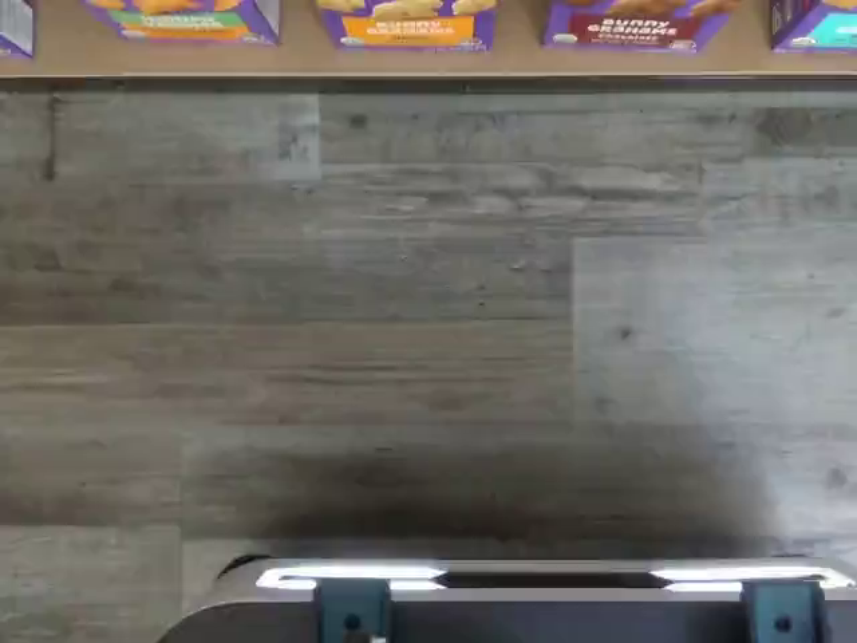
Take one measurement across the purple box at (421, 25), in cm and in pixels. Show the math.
Physical span ≈ 13.8 cm
Edge pixels: (326, 25), (494, 25)
Apparent span = 494 − 326 = 168 px
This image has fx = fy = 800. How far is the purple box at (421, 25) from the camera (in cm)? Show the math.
Depth = focal length × physical span ÷ apparent span = 800 × 13.8 ÷ 168 = 65.7 cm
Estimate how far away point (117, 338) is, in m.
0.804
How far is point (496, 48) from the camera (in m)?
0.726
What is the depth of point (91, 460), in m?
0.804
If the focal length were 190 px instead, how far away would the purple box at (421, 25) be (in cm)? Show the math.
Depth = focal length × physical span ÷ apparent span = 190 × 13.8 ÷ 168 = 15.6 cm
